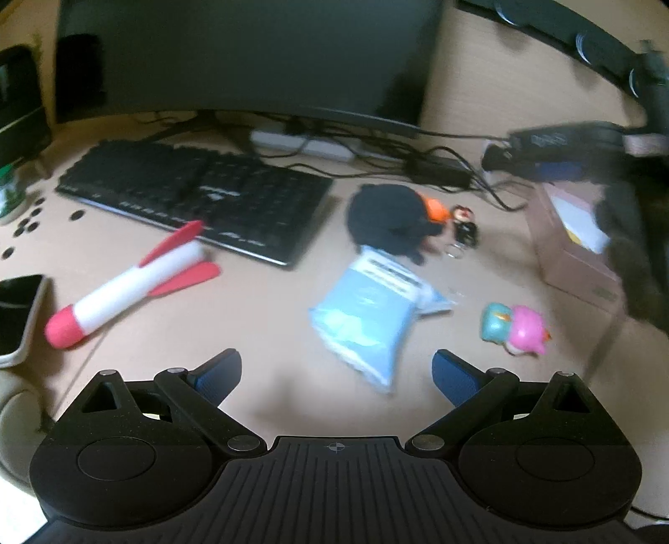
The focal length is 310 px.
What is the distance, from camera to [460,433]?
64mm

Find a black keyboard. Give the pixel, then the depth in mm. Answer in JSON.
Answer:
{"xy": [195, 197], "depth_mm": 317}

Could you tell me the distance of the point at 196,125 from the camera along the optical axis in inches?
18.72

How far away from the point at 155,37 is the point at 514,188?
0.669 metres

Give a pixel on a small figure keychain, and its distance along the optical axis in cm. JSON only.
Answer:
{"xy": [465, 228], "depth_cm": 34.8}

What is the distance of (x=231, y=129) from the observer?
50.5cm

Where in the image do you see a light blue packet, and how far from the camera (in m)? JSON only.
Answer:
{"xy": [371, 312], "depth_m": 0.212}

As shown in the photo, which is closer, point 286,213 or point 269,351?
point 269,351

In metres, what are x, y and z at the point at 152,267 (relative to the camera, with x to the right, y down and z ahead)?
(-0.157, -0.008, 0.237)

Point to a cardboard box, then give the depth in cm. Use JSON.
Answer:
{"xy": [572, 251], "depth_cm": 29.2}

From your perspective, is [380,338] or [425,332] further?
[425,332]

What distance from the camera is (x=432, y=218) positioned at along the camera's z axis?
0.306 meters

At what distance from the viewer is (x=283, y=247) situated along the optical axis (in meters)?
0.287

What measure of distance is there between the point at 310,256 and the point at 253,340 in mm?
111

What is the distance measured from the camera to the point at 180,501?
0.131 ft

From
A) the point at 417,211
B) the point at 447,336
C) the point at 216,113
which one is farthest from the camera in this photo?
the point at 216,113

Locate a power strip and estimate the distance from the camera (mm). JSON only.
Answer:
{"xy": [329, 149], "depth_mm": 474}

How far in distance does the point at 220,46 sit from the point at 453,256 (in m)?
0.417

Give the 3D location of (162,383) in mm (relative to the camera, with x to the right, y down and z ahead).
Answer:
(-54, 33, 83)

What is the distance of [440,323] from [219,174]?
0.937 feet

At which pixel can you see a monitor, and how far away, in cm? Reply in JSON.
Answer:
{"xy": [250, 54], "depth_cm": 33.4}

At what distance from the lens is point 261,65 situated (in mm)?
344

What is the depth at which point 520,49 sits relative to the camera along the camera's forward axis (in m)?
0.337
